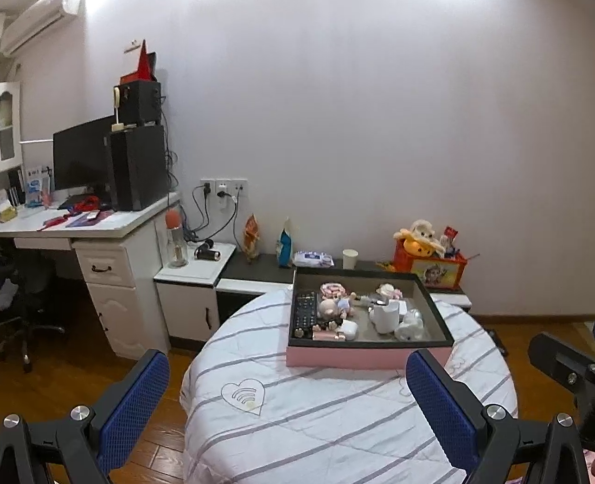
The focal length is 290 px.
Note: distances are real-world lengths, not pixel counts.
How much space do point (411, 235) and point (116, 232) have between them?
47.31 inches

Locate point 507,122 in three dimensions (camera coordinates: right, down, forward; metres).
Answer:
(1.132, -0.675, 1.139)

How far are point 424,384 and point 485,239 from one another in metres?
1.672

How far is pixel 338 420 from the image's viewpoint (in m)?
0.331

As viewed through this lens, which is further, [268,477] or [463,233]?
[463,233]

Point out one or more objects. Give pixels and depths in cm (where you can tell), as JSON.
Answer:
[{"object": "striped white cloth", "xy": [338, 428], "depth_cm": 31.9}, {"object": "white cup", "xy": [385, 317], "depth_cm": 48.4}, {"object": "black remote", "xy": [305, 309], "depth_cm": 53.8}, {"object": "black office chair", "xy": [18, 316]}]

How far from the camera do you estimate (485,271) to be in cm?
146.6

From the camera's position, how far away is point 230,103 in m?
1.237

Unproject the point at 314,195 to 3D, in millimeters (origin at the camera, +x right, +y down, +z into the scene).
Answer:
(82, -227, 1390)

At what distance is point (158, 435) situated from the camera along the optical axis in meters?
0.854

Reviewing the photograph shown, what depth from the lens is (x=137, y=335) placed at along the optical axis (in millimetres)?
1127

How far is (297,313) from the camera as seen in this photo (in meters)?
0.524

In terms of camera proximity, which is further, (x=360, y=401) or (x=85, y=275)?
(x=85, y=275)

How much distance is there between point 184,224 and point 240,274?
17.86 inches

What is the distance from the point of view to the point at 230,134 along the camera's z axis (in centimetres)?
129.6

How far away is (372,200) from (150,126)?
43.92 inches

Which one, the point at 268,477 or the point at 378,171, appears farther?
the point at 378,171

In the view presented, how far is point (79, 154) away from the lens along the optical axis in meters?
1.182
